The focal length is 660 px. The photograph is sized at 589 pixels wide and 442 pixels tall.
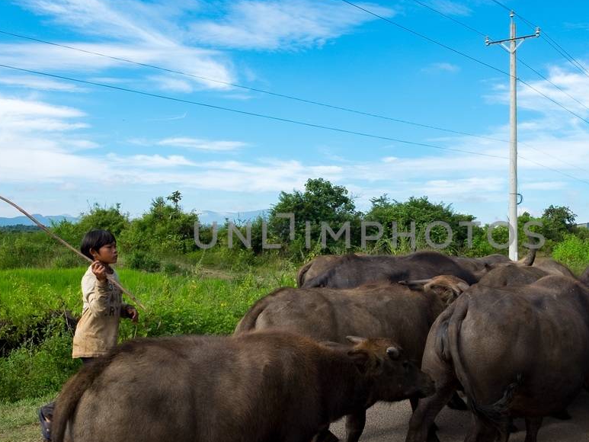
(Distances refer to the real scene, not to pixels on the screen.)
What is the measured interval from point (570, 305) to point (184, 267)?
60.6 feet

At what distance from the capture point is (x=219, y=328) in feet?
33.9

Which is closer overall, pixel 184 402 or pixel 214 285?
pixel 184 402

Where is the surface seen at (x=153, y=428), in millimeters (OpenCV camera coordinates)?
(-677, 1017, 3298)

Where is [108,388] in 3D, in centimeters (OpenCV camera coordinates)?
(-91, 83, 338)

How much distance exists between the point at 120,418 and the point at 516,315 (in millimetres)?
3207

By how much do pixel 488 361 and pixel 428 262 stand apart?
425 cm

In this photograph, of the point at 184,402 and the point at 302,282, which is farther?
the point at 302,282

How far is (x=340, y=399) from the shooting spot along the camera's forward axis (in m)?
4.24

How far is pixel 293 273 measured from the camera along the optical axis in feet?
50.2

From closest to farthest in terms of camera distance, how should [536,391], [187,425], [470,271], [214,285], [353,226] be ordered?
[187,425] → [536,391] → [470,271] → [214,285] → [353,226]

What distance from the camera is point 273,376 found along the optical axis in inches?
148

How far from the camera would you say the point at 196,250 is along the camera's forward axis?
25559 mm

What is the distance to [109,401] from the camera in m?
3.33

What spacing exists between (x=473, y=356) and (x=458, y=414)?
282 centimetres

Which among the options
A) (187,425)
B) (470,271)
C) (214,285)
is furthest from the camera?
(214,285)

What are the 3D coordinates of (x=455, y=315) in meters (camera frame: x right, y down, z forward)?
(1.30, 0.76, 5.18)

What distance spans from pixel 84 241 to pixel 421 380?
9.78ft

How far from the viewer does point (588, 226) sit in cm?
3730

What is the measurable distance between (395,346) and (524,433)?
9.92 feet

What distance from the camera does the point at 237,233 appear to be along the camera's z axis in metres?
23.6

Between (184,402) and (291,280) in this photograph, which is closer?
(184,402)

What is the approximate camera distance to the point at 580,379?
17.7 ft
